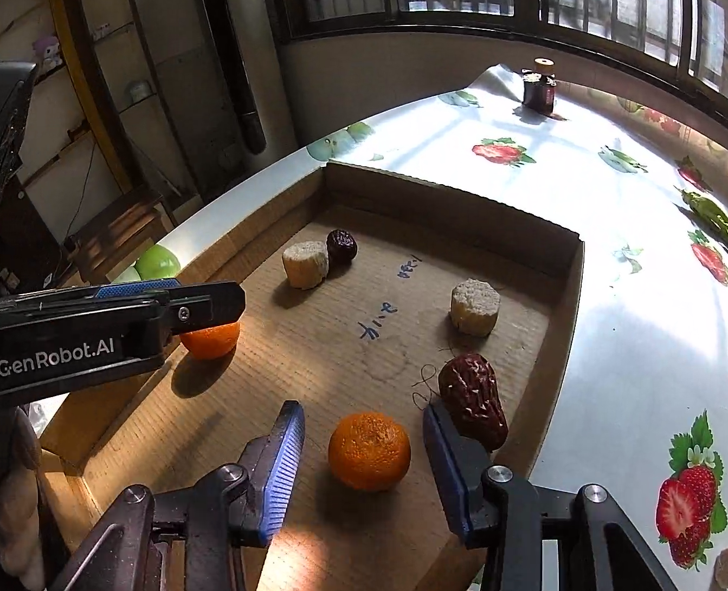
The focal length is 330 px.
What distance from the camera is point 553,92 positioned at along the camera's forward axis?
1.366ft

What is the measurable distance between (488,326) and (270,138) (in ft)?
6.052

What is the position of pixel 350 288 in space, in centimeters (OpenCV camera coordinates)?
(-0.8, -0.4, 20.3)

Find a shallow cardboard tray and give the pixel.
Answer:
(561,295)

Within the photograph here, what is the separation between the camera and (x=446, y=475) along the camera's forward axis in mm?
81

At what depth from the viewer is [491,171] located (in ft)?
0.967

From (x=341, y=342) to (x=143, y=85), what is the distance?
6.180ft

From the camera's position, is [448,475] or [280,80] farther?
[280,80]

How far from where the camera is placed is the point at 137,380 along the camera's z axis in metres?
0.167

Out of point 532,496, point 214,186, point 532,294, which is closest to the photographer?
point 532,496

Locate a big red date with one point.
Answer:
[471,399]

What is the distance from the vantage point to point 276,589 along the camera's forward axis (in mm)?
95

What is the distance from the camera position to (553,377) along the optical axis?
0.121m

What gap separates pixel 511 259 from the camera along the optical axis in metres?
0.207

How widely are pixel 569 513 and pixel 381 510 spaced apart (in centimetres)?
8.3

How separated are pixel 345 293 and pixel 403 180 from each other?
9.2cm

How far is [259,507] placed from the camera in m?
0.064

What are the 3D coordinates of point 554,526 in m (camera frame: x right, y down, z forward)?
(0.047, 0.055, 0.057)

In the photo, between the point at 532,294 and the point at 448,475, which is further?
the point at 532,294

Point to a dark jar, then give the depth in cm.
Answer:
(539, 90), 41.6 cm
